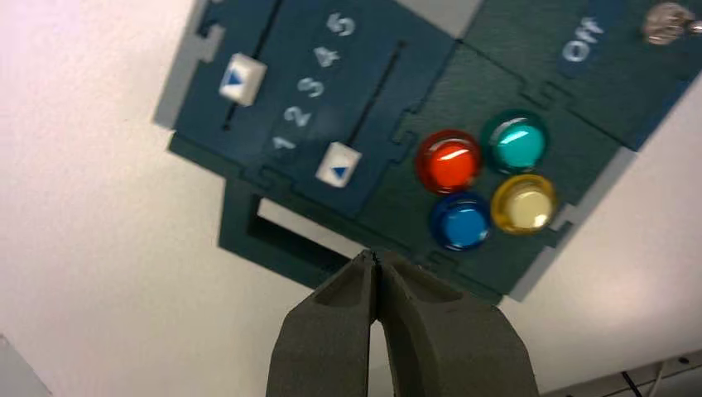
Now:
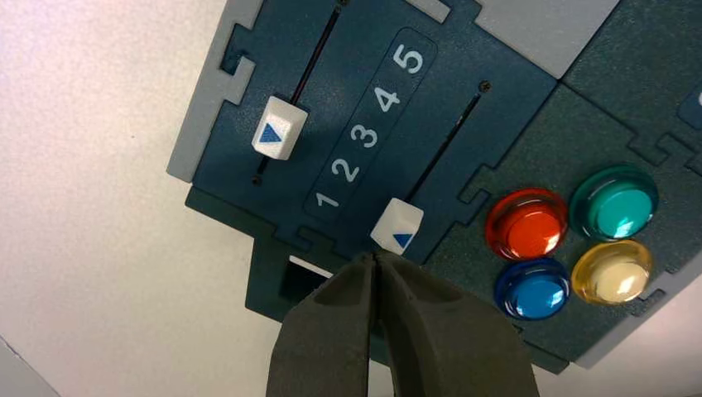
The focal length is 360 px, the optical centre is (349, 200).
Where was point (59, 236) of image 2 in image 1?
[55, 212]
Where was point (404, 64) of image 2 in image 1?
[338, 29]
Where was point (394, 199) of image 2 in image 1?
[336, 142]
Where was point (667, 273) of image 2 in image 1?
[570, 205]
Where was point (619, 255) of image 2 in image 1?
[527, 189]
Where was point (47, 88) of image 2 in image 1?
[53, 75]
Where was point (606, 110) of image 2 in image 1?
[498, 63]
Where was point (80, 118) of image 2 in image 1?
[81, 102]
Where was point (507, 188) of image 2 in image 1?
[429, 131]
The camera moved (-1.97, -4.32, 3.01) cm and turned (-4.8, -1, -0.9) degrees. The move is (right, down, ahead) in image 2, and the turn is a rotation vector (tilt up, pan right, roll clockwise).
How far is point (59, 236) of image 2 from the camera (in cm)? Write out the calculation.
Match in image 1: (55, 212)
Lens distortion: small
Without the rotation = (55, 212) rotated by (4.8, 1, 0.9) degrees = (65, 177)
Shift in y = 177 - 236 = -59 px
Pixels from centre = 177 - 200 = -23 px
Depth = (focal length × move down - pixels from centre × move ahead) / shift = (360 × (-4.32) - (-23) × 3.01) / (-59) = (-1555.2 - (-69.23)) / (-59) = -1485.97 / (-59) = 25.2 cm
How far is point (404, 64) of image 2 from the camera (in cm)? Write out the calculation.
Match in image 1: (338, 29)
Lens distortion: small
Without the rotation = (338, 29) rotated by (4.8, 1, 0.9) degrees = (347, -10)
Shift in y = -10 - 64 = -74 px
Pixels from centre = -10 - 200 = -210 px
Depth = (focal length × move down - pixels from centre × move ahead) / shift = (360 × (-4.32) - (-210) × 3.01) / (-74) = (-1555.2 - (-632.1)) / (-74) = -923.1 / (-74) = 12.5 cm
